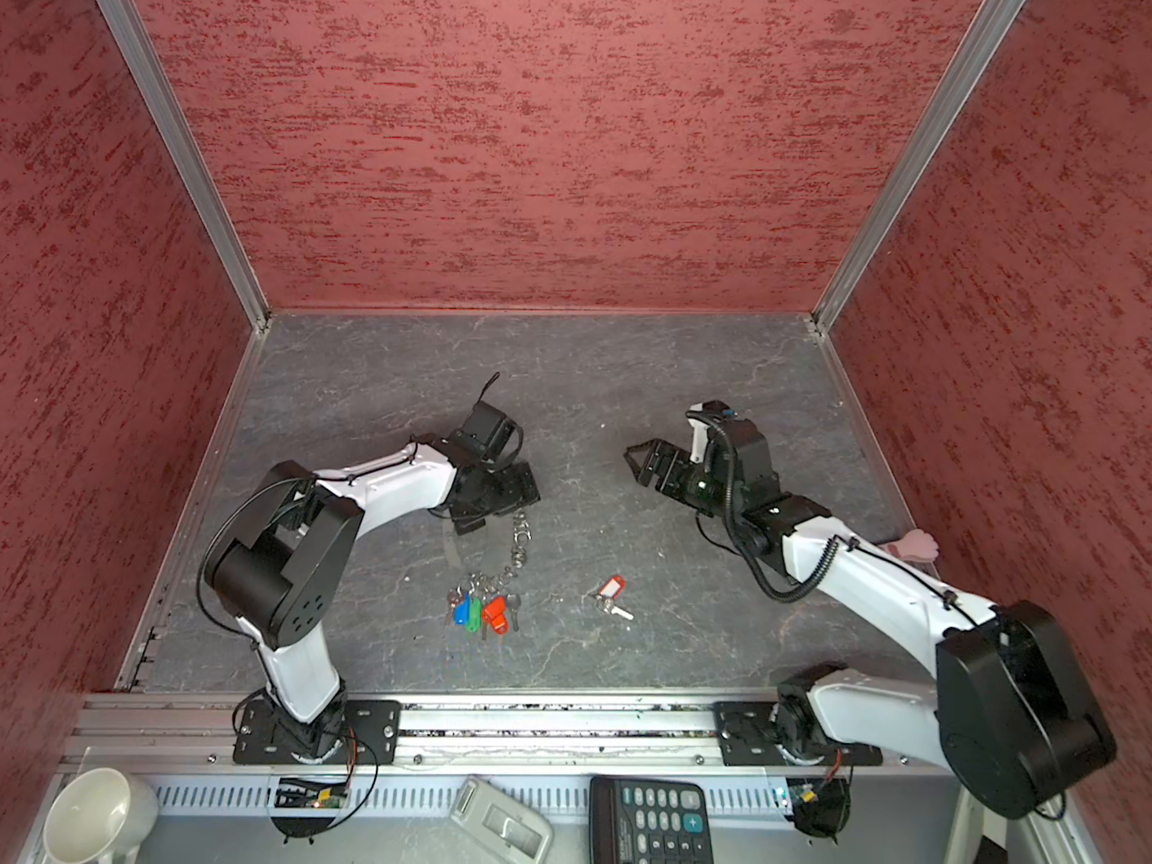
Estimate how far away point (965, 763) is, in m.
0.455
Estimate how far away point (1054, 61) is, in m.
0.754
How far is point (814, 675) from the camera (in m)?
0.671
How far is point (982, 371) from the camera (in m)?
0.859
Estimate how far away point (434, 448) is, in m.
0.686
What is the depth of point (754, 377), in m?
1.142
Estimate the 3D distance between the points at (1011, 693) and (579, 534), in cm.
57.0
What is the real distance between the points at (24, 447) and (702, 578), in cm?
89.6
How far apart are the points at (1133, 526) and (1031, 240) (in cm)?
36.8
